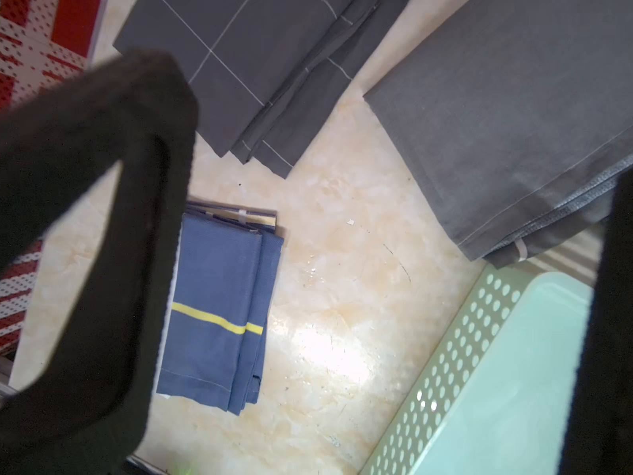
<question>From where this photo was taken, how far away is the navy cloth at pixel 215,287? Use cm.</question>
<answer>28.8 cm.</answer>
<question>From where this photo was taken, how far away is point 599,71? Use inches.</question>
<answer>6.9 in.</answer>
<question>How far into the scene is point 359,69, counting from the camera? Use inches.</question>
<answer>9.6 in.</answer>
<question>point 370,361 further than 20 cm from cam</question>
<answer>Yes.</answer>
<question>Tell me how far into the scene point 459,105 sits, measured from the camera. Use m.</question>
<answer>0.211 m.</answer>
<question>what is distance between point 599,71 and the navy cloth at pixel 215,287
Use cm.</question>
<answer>36.1 cm.</answer>
